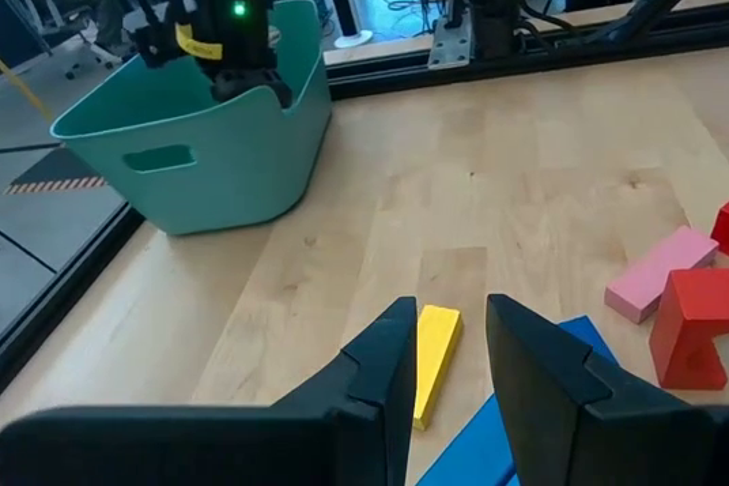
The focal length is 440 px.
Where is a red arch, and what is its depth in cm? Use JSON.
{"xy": [703, 323], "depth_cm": 18.8}
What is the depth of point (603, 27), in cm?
49.8
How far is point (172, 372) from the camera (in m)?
0.300
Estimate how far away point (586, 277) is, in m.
0.288
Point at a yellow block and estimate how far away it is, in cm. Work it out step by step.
Position in the image: (434, 361)
Endpoints: (424, 431), (441, 307)
Size in the image = √((441 − 424)² + (431 − 307)²) = 125 px
True size ≈ 7.3 cm
Distance = focal length × true size ÷ size in the image = 440 × 7.3 ÷ 125 = 25.7 cm
